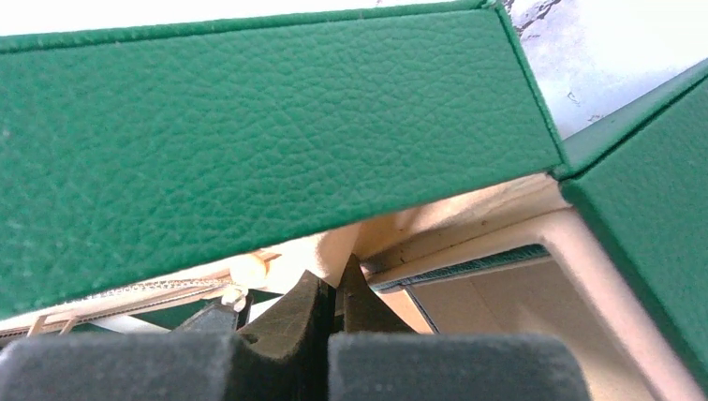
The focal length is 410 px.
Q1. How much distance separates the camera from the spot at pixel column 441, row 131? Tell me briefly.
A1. The depth is 2.7 inches.

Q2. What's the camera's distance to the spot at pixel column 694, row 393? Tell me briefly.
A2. Depth: 2.5 inches.

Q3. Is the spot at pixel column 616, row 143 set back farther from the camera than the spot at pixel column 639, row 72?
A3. no

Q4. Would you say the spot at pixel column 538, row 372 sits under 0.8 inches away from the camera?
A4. no

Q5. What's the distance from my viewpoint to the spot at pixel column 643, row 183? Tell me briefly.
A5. That's 2.7 inches.

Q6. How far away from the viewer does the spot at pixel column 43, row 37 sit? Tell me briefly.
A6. That's 2.4 inches.

